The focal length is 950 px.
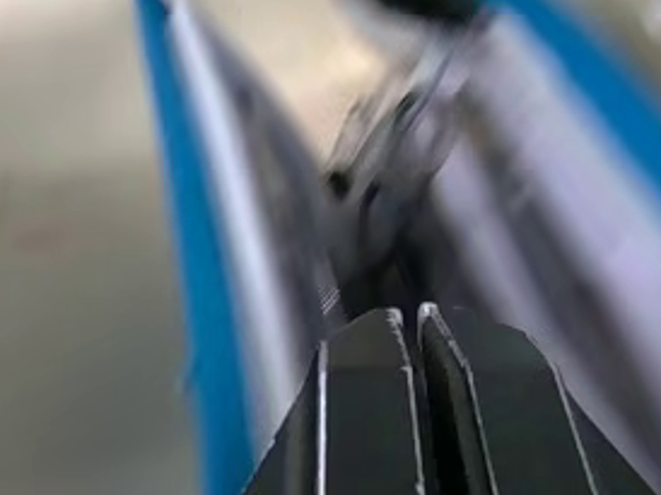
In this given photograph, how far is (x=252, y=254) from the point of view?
14.2 cm

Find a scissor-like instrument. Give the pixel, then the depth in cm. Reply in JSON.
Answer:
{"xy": [389, 153], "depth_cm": 21.1}

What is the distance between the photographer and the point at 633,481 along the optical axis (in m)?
0.07

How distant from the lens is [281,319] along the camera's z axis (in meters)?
0.13

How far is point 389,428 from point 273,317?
0.216ft

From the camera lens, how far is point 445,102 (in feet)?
0.68

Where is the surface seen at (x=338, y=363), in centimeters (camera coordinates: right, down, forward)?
(0.1, 0.9, 7.5)

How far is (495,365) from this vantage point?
0.07 meters

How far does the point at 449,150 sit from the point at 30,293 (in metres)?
0.13

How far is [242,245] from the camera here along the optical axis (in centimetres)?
14.5

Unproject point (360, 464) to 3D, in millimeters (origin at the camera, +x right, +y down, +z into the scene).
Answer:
(2, 15, 65)

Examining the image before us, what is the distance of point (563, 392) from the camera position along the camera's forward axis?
0.07 meters

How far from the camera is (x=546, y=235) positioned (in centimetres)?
17.0
